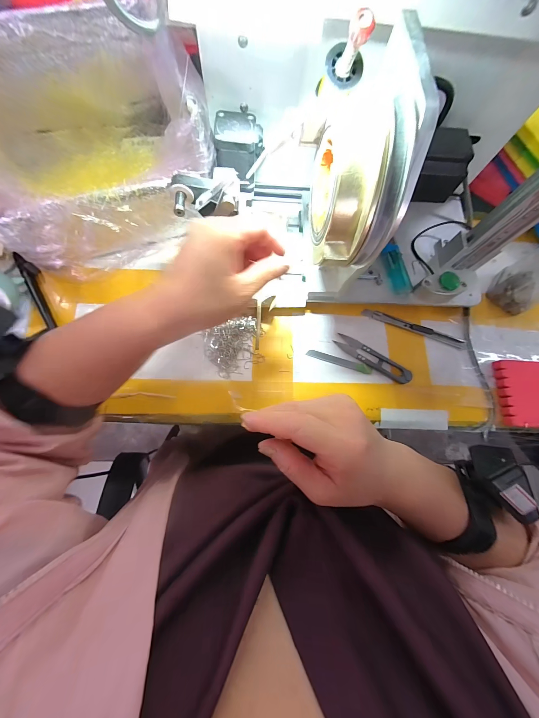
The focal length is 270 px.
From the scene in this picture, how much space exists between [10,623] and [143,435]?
0.995 meters

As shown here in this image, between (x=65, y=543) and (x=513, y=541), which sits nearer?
(x=65, y=543)

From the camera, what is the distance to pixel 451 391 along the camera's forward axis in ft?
1.076

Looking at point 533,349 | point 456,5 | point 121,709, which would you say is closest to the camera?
point 121,709

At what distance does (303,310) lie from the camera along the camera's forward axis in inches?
13.49

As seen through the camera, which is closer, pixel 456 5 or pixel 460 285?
pixel 456 5

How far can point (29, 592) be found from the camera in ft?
0.476

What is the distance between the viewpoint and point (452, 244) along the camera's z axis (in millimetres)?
339

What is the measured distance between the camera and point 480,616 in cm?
19.2

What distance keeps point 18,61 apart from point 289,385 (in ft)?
1.401

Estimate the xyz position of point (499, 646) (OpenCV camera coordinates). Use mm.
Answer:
(149, 187, 173)

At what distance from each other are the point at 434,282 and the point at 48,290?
46.4 centimetres

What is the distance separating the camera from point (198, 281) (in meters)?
0.178

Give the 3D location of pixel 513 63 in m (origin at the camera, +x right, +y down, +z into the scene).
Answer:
(0.241, -0.293, 0.263)

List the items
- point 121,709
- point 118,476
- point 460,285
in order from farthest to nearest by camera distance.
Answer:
point 118,476, point 460,285, point 121,709

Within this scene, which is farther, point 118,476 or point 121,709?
point 118,476

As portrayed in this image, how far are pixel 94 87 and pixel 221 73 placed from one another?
0.512ft

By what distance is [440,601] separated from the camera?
0.580ft

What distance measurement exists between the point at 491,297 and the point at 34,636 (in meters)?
0.536

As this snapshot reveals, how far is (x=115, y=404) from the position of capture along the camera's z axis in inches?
11.41

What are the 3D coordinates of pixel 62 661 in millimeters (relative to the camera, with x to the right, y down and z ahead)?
(-95, 139, 122)

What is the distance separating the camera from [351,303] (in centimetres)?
35.4

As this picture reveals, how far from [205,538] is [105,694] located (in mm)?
80
